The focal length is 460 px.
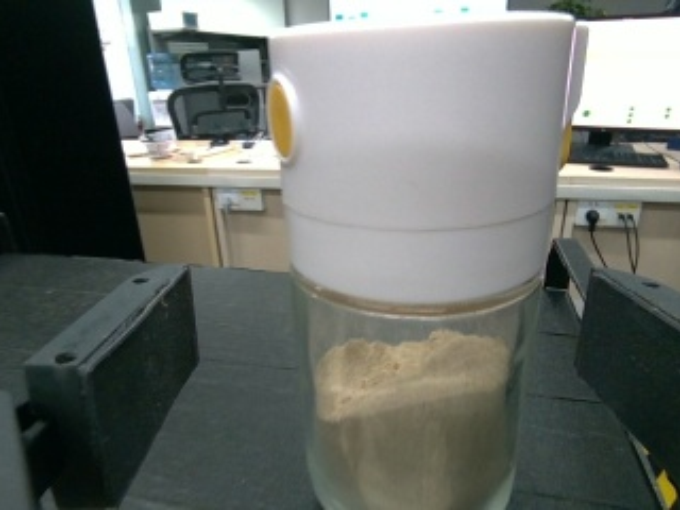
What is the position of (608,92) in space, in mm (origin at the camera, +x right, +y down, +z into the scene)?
(989, -599, 1686)

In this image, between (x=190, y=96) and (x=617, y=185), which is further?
(x=190, y=96)

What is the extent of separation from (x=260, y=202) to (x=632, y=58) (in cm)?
142.0

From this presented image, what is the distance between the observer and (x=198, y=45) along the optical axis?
438.4cm

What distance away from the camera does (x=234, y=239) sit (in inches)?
70.27

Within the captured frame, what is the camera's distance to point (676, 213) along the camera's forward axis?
1.393 m

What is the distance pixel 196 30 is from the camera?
13.841 ft

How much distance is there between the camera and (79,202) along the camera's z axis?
1.265 m

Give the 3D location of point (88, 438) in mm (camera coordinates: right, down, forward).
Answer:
(-35, 25, 64)

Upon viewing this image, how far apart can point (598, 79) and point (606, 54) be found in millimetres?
87

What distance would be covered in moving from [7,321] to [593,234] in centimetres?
153.0

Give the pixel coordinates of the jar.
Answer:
(417, 319)

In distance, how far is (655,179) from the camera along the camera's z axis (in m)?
1.379

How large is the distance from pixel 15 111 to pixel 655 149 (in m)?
2.102

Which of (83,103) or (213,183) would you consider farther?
(213,183)

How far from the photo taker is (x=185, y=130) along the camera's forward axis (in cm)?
236.5

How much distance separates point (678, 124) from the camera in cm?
166.1

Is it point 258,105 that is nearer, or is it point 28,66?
point 28,66
